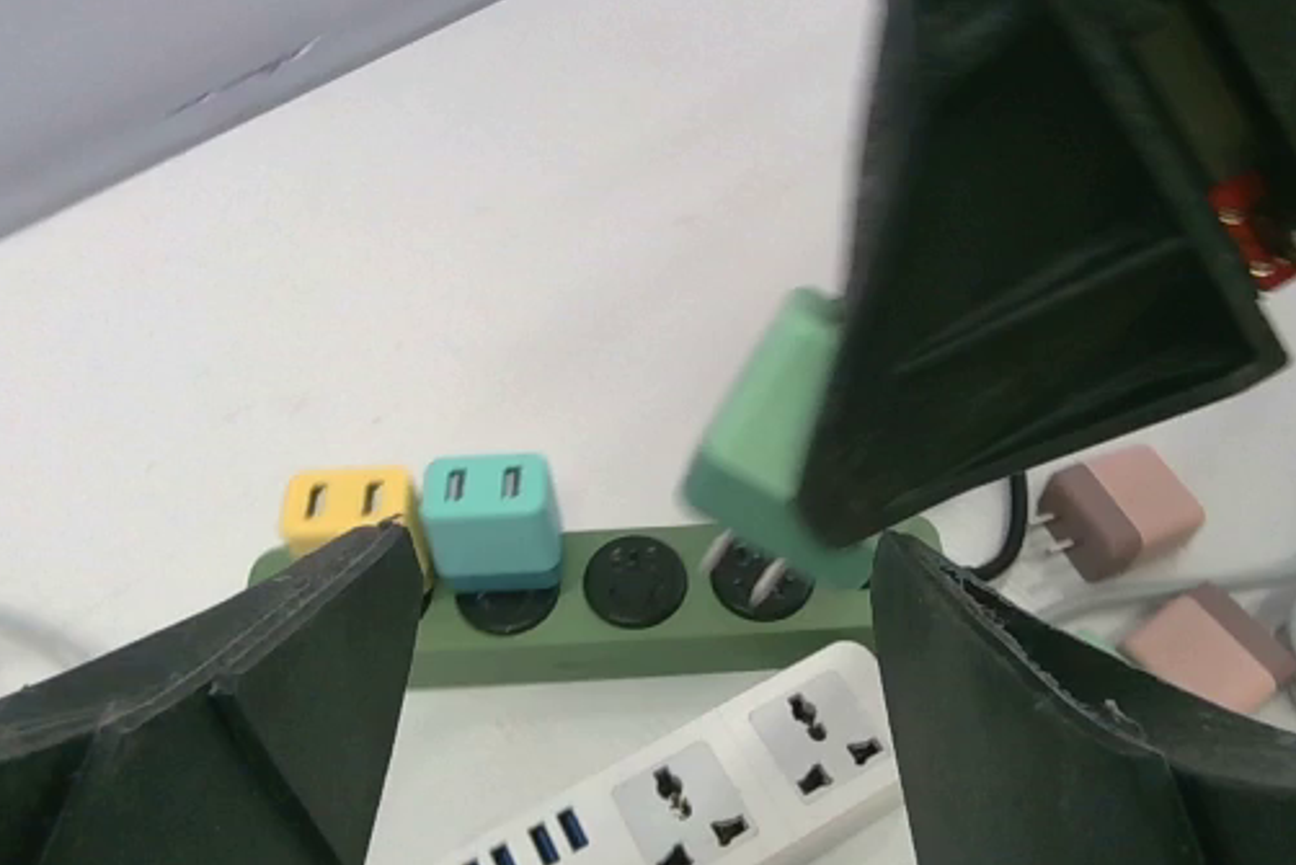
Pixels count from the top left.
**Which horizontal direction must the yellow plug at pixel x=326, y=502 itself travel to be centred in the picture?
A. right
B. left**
A. right

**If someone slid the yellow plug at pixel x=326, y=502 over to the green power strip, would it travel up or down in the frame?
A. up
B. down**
B. down

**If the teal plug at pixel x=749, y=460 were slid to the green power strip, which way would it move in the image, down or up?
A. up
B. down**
B. down

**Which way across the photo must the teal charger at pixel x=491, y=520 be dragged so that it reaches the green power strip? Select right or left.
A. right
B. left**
A. right

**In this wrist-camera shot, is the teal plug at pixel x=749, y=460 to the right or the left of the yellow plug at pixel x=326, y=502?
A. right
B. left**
A. right

